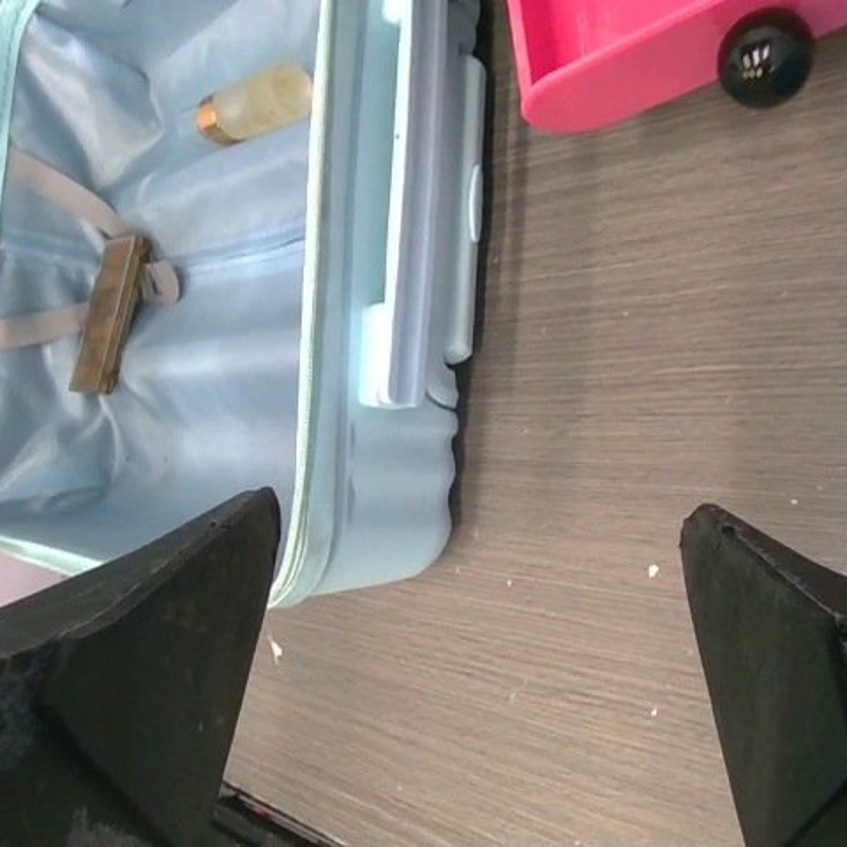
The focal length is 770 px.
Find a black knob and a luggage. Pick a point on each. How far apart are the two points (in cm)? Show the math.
Black knob: at (770, 39), depth ≈ 23.6 cm
Luggage: at (281, 246), depth ≈ 51.6 cm
Offset in the image plane ≈ 22.9 cm
Depth offset = 51.6 - 23.6 = 28.0 cm
Distance = √(offset in the image plane² + depth offset²) = √(22.9² + 28.0²) = 36.2 cm
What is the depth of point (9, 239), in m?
0.59
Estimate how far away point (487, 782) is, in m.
0.39
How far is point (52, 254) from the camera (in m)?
0.61
